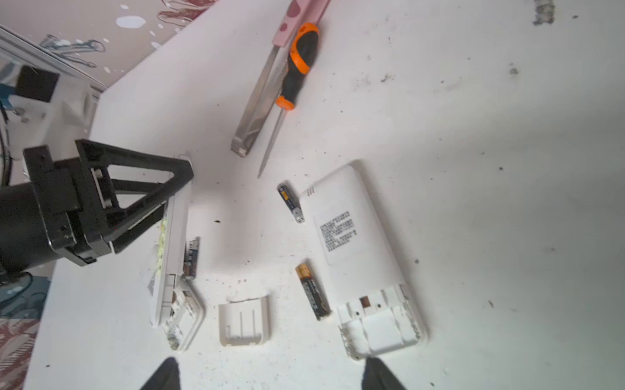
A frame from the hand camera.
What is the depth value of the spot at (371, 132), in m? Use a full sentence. The camera sees the spot at (371, 132) at a depth of 0.251 metres.
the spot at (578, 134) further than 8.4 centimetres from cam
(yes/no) Yes.
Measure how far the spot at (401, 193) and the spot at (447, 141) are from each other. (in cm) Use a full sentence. The real-world distance between the spot at (401, 193) and the spot at (447, 141) is approximately 4.5 centimetres.
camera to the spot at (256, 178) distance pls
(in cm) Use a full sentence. The spot at (256, 178) sits 30.7 centimetres from the camera.
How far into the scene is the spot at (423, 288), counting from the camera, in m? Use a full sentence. In camera coordinates, the spot at (423, 288) has a depth of 0.200 metres.
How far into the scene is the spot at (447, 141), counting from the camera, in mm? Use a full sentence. From the lens, the spot at (447, 141) is about 219 millimetres away.
